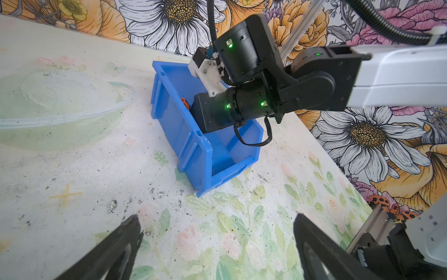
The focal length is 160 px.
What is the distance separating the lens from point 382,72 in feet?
0.524

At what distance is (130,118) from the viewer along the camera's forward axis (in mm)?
334

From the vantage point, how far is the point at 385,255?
12.98 inches

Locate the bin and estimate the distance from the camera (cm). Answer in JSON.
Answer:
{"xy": [193, 155], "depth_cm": 26.3}

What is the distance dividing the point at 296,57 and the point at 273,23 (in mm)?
611

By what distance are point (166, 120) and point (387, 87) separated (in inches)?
13.02

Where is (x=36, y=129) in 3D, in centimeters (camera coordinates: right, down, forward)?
(-28.9, -0.9, 24.9)

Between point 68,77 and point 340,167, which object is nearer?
point 68,77

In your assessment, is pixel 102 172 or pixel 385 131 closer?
pixel 102 172

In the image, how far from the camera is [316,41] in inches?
28.09

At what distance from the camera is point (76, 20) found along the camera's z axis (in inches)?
17.16

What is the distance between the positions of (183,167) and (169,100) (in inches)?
4.73

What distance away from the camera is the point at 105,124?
0.303 m

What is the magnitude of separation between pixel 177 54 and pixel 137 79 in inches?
10.62

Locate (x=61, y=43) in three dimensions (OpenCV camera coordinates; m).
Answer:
(-0.375, -0.205, 0.375)

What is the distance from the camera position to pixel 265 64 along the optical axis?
0.640ft

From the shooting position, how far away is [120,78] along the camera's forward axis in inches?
15.28

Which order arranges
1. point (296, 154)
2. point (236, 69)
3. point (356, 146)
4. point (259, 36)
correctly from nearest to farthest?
point (259, 36), point (236, 69), point (296, 154), point (356, 146)
